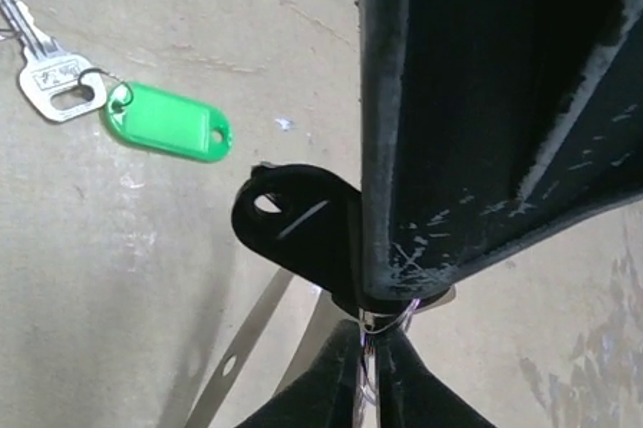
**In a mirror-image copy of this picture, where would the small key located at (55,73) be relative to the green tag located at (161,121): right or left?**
Right

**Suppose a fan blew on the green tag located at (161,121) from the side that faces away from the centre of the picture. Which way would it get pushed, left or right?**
Right

